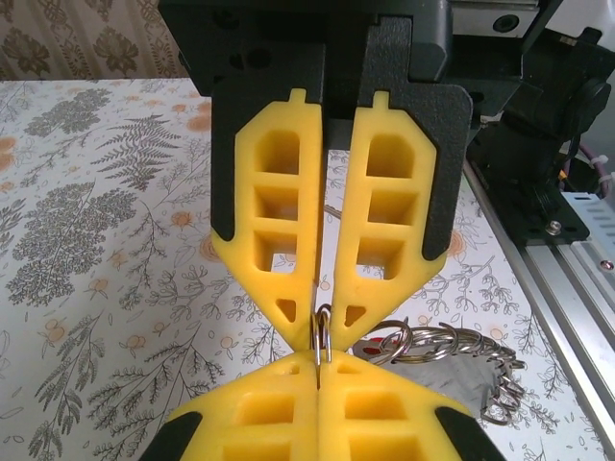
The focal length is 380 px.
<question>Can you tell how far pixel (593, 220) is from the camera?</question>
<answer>I'd estimate 36.6cm.</answer>
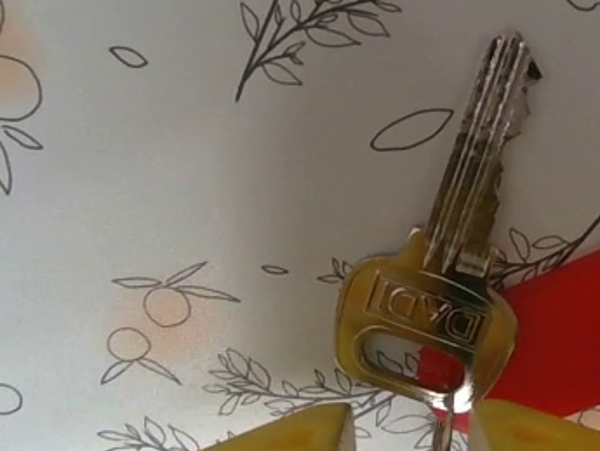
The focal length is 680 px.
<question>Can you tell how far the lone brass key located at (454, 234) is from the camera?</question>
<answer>I'd estimate 9.0cm.</answer>
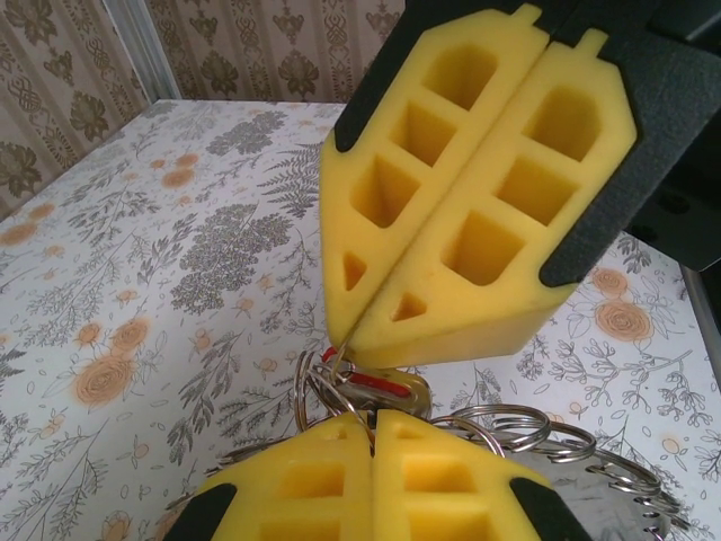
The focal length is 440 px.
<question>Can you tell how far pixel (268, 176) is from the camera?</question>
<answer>I'd estimate 52.2cm.</answer>
